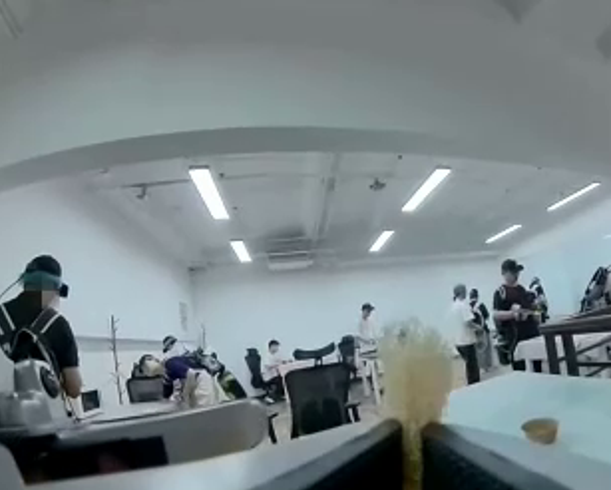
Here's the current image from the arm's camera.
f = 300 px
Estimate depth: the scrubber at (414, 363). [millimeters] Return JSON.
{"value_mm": 95}
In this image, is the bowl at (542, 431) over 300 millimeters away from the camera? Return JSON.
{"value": true}
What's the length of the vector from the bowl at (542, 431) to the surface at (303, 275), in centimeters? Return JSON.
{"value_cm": 533.4}
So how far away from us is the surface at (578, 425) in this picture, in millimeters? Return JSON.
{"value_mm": 515}
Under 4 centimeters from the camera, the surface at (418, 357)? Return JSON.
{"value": false}
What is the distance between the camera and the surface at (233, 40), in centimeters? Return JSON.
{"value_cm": 163.9}
